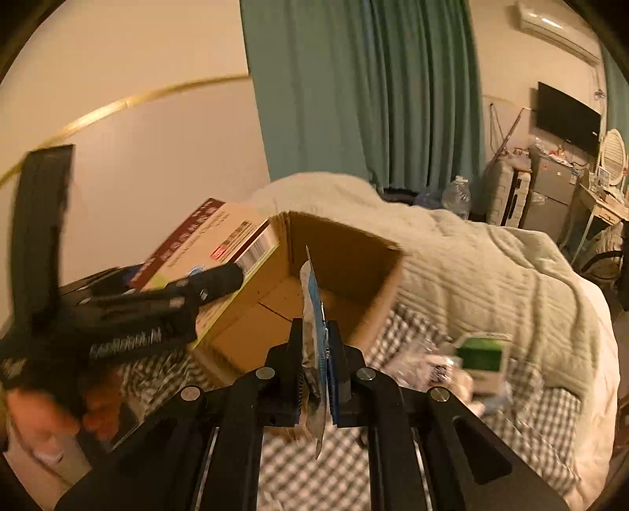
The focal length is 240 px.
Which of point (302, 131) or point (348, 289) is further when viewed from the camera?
point (302, 131)

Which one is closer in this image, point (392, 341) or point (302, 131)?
point (392, 341)

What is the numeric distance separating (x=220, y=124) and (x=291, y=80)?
1.635ft

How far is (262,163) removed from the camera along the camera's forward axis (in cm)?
89.8

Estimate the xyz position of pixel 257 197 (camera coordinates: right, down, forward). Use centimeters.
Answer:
(-18.7, -21.6, 76.5)

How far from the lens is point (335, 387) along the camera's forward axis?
0.249 ft

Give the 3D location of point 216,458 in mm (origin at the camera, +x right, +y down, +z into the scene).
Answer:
(-24, 48, 42)

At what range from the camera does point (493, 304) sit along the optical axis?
0.335 m

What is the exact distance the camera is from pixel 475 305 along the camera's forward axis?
351 millimetres

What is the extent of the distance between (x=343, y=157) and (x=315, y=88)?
0.520 m

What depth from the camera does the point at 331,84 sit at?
115.0 centimetres

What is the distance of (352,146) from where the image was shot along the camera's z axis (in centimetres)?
152.1

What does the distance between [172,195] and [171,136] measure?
0.603 feet

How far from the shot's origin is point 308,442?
0.244 m

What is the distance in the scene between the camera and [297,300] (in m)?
0.441

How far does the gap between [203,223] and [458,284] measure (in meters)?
0.399
